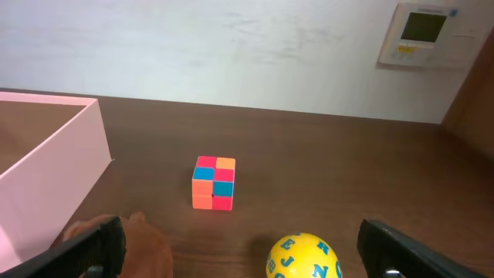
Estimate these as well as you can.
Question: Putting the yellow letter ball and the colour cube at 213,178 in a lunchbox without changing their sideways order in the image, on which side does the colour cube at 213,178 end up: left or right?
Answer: left

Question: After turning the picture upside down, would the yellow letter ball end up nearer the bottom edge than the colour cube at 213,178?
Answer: no

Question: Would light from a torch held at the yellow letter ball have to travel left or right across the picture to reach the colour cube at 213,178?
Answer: left

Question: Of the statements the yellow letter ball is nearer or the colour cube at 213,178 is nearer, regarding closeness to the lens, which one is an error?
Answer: the colour cube is nearer

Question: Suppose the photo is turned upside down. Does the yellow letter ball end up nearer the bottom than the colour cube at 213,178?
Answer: no

